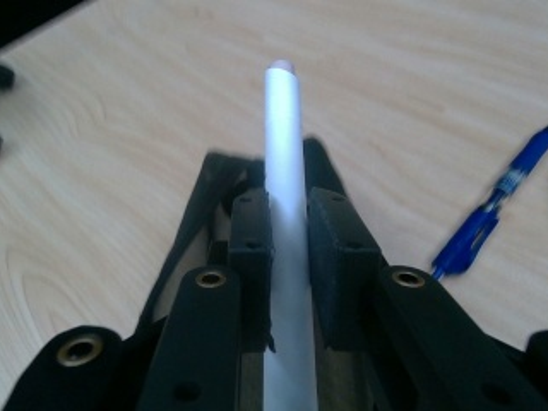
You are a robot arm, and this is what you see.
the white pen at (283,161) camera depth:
5 in
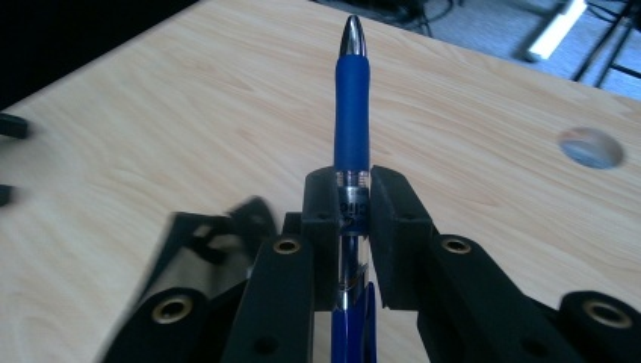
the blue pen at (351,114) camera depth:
4 in
